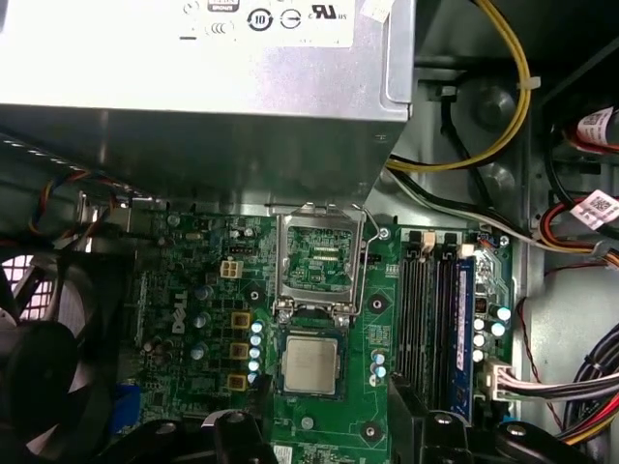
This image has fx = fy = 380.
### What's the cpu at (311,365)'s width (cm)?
3.0 centimetres

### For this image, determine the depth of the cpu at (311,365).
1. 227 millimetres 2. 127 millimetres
1

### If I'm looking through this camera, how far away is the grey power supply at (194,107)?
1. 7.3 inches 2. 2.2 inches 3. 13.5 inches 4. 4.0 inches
4

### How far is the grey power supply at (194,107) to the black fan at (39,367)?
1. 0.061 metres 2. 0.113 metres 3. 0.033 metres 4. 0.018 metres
2

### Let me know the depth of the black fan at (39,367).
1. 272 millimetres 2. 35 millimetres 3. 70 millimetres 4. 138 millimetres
4

